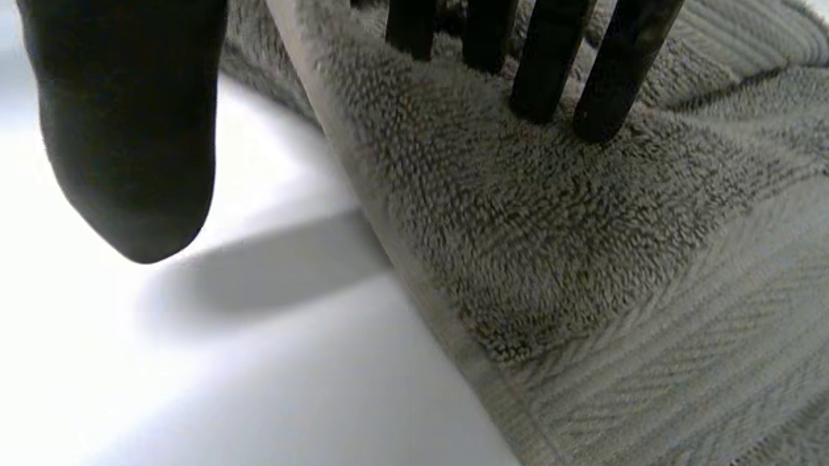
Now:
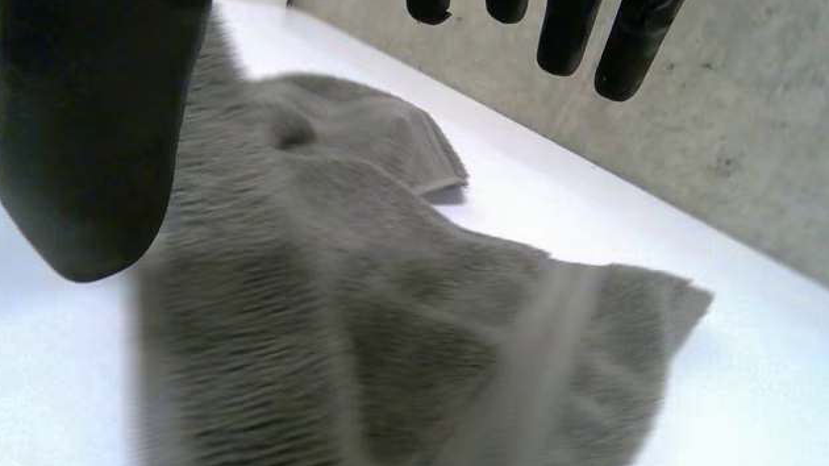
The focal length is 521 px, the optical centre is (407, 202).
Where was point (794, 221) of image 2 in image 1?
out of view
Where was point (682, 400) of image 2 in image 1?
out of view
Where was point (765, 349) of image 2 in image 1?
out of view
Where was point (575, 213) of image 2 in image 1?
out of view
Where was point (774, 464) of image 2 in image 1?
out of view
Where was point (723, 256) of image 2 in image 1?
out of view
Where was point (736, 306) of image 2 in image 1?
out of view
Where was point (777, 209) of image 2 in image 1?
out of view
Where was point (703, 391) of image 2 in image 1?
out of view
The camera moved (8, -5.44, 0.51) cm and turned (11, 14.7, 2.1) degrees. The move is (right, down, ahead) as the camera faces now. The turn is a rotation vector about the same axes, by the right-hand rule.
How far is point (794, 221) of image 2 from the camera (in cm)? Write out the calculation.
In image 1: out of view, so can't triangulate
Estimated depth ≈ 58.9 cm
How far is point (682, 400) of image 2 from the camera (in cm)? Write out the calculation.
In image 1: out of view, so can't triangulate
Estimated depth ≈ 30.5 cm
